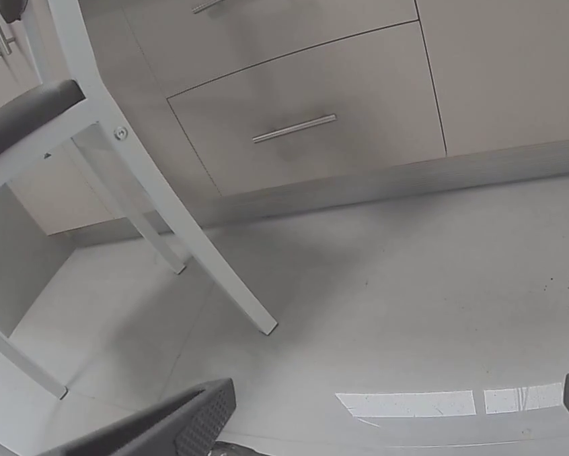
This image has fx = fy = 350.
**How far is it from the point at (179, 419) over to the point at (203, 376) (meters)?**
0.540

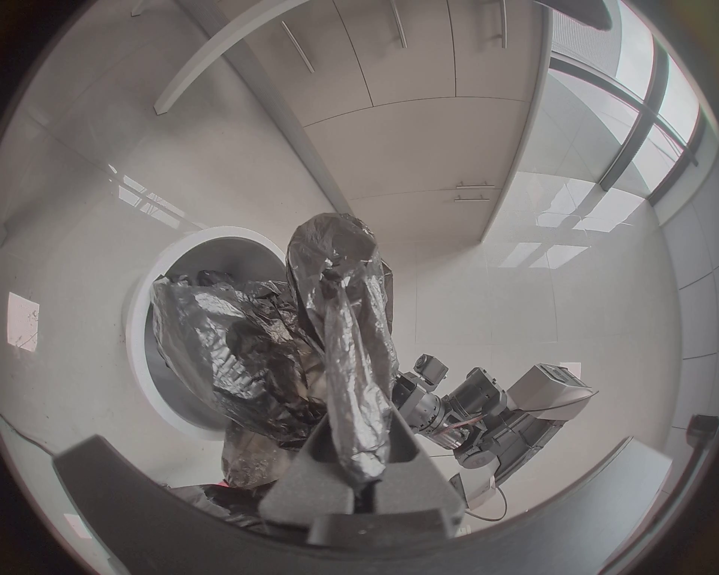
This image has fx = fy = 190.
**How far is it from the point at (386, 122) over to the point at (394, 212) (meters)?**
0.452

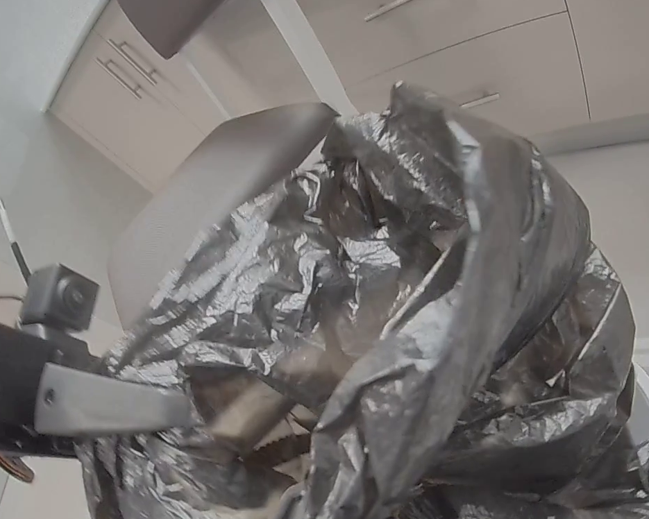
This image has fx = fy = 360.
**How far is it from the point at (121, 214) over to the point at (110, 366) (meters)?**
1.142

